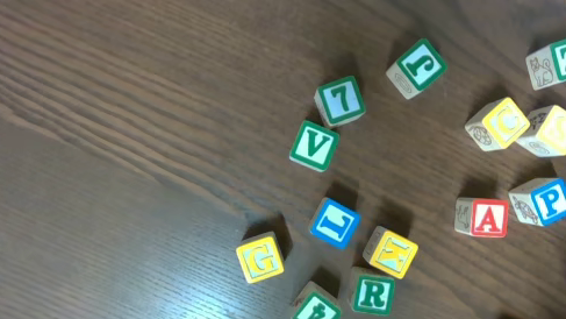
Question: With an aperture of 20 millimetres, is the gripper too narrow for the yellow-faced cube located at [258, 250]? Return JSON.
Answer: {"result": true}

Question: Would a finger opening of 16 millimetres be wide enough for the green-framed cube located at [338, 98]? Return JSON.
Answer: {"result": false}

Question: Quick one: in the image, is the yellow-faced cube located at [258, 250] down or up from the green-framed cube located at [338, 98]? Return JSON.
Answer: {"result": "down"}

